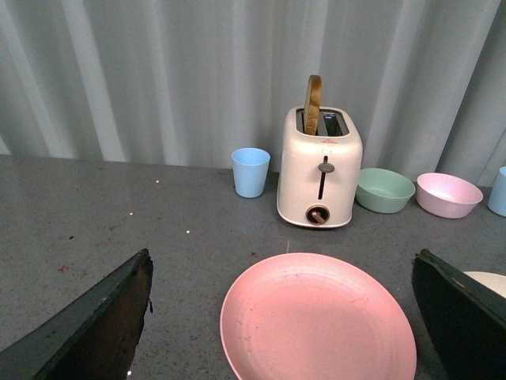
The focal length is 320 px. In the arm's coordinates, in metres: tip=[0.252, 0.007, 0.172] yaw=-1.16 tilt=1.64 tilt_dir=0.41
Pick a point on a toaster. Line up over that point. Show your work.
Toaster: pixel (320, 164)
Going straight down, the gripper lands: below the picture
Error right in the picture ≈ 0.100 m
Error up in the picture ≈ 0.370 m
Picture right, in the arm's axes = (cos(yaw), sin(yaw)) = (cos(-1.16), sin(-1.16)) = (0.399, -0.917)
Picture up, in the arm's axes = (-sin(yaw), cos(yaw)) = (0.917, 0.399)
Move = error right · picture right + error up · picture up = 0.100 · (0.399, -0.917) + 0.370 · (0.917, 0.399) = (0.379, 0.056) m
Target = tip + move = (0.252, 0.007) + (0.379, 0.056) = (0.631, 0.063) m
Distance to move = √(0.379² + 0.056²) = 0.383 m
Lined up already (within 0.02 m)? 0.383 ≥ 0.02, so no
